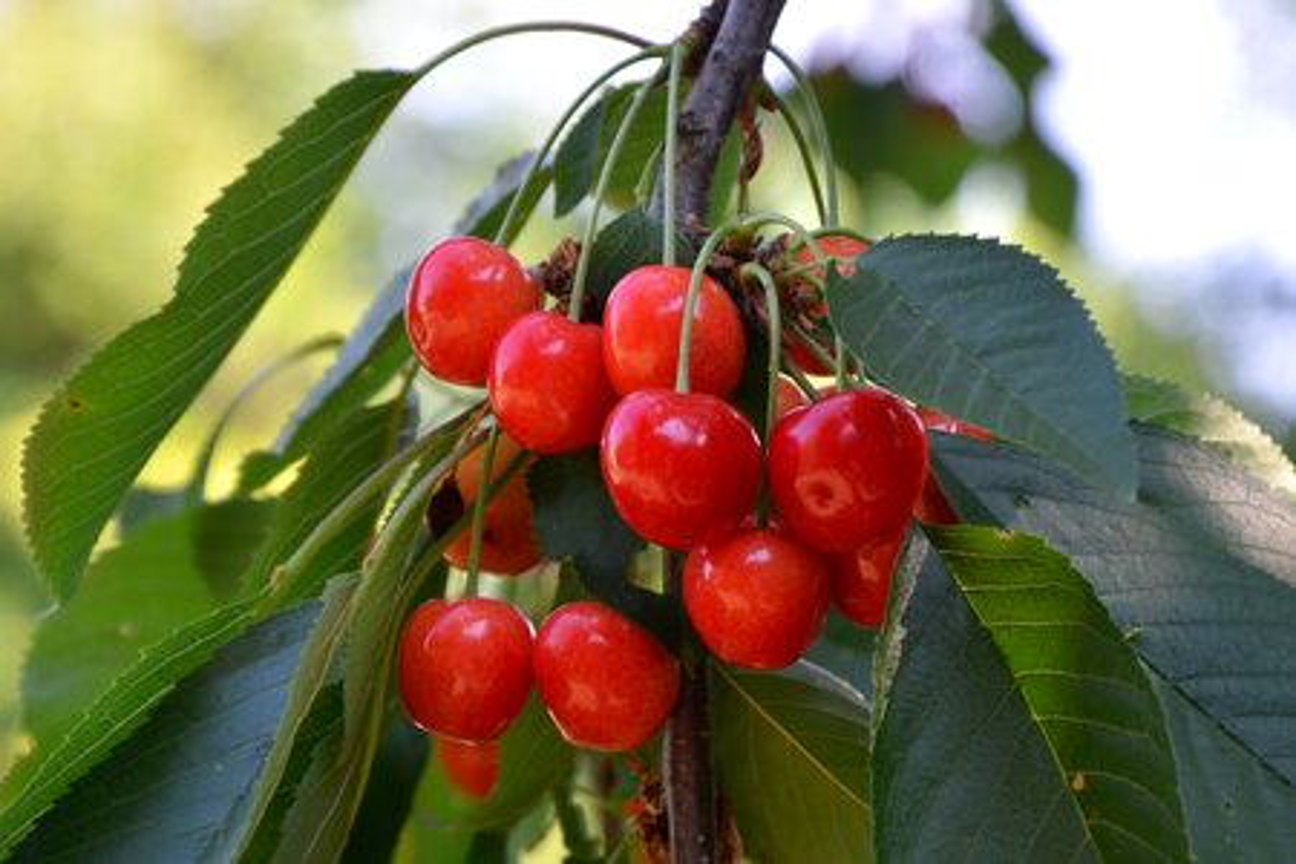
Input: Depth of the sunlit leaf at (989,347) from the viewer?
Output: approx. 38 centimetres
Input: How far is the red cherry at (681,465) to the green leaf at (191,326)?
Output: approx. 13 centimetres
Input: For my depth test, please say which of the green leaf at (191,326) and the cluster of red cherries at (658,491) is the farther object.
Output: the green leaf
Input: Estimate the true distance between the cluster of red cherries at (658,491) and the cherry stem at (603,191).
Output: approx. 6 centimetres
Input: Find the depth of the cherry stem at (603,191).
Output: approx. 44 centimetres
